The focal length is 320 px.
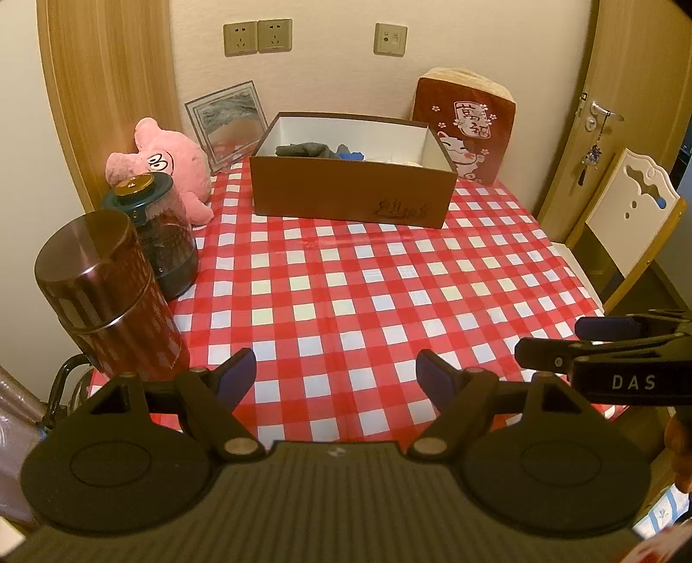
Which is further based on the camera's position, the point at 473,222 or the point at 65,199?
the point at 473,222

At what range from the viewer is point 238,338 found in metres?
0.40

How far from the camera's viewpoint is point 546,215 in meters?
1.06

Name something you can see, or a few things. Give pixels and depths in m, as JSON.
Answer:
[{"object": "grey cloth", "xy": [305, 150], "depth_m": 0.599}, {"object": "lucky cat", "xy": [467, 130], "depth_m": 0.635}, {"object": "pink plush toy", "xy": [167, 163], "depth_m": 0.468}, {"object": "brown cardboard box", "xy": [353, 193], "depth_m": 0.532}, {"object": "dark red metal tin", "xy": [108, 299], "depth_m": 0.226}, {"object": "teal lid", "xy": [153, 192], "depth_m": 0.352}]

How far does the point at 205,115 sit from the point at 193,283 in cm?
40.9

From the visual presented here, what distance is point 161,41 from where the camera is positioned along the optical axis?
52.2 centimetres

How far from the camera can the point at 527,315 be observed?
0.43 metres

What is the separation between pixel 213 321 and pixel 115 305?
0.605 feet

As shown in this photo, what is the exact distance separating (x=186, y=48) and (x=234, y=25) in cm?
13.9

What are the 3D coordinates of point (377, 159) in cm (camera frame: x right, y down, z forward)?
(9.8, -27.9, 73.2)

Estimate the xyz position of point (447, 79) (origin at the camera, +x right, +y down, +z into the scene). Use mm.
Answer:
(248, -439, 593)

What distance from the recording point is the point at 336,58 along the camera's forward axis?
2.329 feet

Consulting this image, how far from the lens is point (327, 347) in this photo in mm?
394

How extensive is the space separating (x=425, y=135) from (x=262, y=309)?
0.54 m

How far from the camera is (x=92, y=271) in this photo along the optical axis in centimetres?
20.4

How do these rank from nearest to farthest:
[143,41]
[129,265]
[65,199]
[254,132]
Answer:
[129,265] < [65,199] < [143,41] < [254,132]

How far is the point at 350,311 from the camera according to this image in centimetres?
43.7

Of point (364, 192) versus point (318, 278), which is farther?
point (364, 192)
